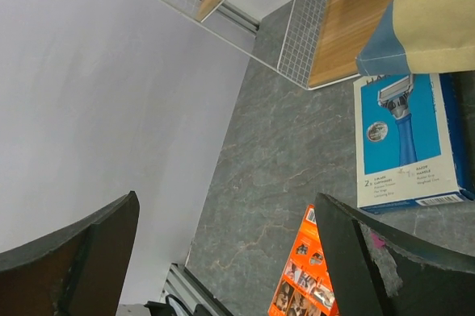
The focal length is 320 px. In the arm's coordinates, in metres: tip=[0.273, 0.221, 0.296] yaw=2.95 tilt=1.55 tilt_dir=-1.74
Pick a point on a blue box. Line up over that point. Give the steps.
Blue box: pixel (410, 147)
Where the gripper would land: right of the image
Gap right in the image ~ 0.002 m
Gap up in the image ~ 0.147 m
Image right, in the arm's axes = (cos(yaw), sin(yaw)) = (cos(2.95), sin(2.95)) = (-0.982, 0.190)
Image up, in the arm's axes = (-sin(yaw), cos(yaw)) = (-0.190, -0.982)
Move = gap right * image right + gap up * image up = 0.002 * (-0.982, 0.190) + 0.147 * (-0.190, -0.982) = (-0.030, -0.144) m
Goal = tip + move = (0.273, 0.221) + (-0.030, -0.144) = (0.243, 0.077) m
Distance to move = sqrt((-0.030)**2 + (-0.144)**2) = 0.147 m
Lined up before moving (within 0.02 m)? 0.147 >= 0.02, so no
